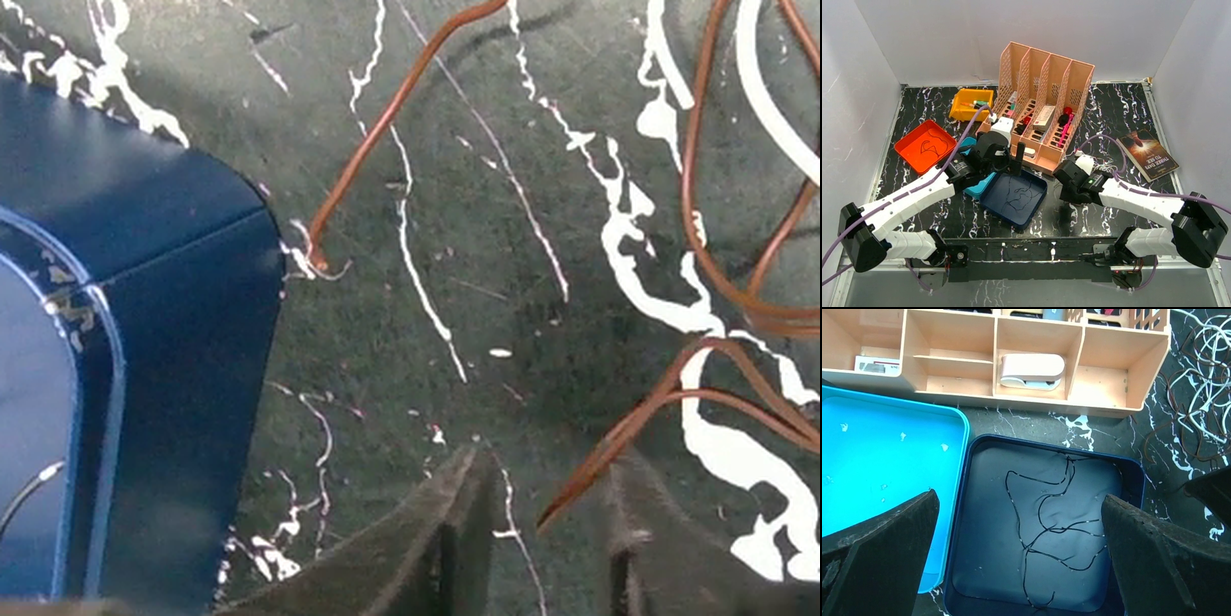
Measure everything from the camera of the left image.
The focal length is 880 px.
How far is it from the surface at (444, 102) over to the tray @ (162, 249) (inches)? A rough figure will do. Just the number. 2
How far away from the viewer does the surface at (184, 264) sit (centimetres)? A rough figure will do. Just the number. 16
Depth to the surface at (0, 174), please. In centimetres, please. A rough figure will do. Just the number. 16
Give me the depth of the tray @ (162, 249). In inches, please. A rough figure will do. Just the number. 6
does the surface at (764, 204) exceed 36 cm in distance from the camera nope
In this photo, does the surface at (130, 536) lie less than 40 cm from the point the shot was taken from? yep
